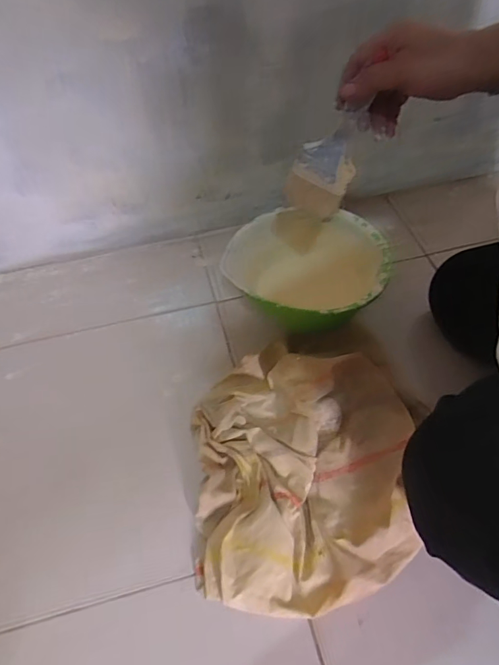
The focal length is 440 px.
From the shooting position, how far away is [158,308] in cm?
75.7

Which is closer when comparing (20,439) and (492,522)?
(492,522)

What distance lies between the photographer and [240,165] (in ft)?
2.623

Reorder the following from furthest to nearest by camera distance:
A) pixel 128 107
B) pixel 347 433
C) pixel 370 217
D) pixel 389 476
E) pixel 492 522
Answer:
pixel 370 217, pixel 128 107, pixel 347 433, pixel 389 476, pixel 492 522

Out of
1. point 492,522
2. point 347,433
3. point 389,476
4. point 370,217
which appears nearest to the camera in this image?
point 492,522

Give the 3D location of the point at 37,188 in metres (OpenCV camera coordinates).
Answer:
(-0.350, -0.238, 0.728)

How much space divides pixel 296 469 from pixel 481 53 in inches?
19.03

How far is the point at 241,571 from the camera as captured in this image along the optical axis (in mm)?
493

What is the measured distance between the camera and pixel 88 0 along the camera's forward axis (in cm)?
53.7

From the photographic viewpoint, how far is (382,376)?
63.6cm

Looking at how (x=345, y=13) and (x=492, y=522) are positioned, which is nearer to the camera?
(x=492, y=522)

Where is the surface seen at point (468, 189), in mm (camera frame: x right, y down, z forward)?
(484, -316, 970)

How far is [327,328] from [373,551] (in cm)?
33.1

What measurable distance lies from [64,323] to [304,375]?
0.421m

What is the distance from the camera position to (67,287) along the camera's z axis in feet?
2.610

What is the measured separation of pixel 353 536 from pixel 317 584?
6.7 cm

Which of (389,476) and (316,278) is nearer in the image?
(389,476)

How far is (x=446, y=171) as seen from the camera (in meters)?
0.953

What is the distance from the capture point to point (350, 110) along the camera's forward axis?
17.80 inches

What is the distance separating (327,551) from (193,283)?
477 mm

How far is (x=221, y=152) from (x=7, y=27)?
0.344 m

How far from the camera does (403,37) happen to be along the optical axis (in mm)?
399

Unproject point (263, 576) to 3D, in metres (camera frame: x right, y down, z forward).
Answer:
(0.016, 0.273, 0.492)
